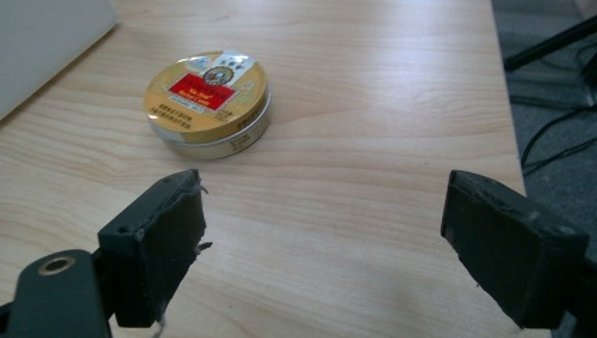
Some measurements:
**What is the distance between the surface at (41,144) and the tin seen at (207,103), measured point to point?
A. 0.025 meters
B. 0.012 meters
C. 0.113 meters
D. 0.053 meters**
C

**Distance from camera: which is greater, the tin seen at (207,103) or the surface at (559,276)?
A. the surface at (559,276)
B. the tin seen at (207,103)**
B

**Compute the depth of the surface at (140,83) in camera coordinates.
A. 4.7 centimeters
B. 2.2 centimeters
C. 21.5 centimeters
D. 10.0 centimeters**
C

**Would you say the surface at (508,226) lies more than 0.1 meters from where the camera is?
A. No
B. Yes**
A

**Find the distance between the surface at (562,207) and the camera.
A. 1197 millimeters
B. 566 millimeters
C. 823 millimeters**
C

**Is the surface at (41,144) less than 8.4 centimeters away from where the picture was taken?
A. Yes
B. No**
B

